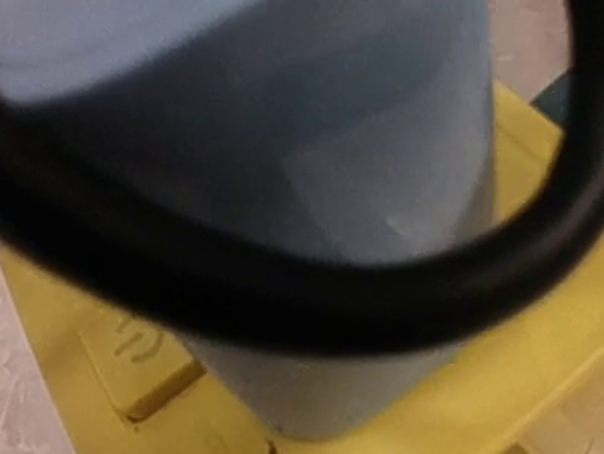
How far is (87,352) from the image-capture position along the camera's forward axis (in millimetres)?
75

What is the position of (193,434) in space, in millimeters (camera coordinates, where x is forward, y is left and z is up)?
(67, 11, -20)

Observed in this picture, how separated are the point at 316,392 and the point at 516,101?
1.48 inches

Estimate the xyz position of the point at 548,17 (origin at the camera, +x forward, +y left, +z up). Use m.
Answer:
(0.210, -0.078, 0.067)

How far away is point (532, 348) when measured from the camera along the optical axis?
2.36 inches

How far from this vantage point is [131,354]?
72 mm

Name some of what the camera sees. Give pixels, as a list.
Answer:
- light blue plug [231, 63]

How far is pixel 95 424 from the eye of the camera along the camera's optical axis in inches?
2.81

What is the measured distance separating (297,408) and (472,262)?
0.87 inches

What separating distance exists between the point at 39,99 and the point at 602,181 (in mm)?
35

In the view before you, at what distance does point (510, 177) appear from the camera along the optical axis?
0.068m

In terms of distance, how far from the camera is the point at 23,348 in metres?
0.194

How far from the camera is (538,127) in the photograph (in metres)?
0.069

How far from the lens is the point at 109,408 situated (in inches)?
2.81
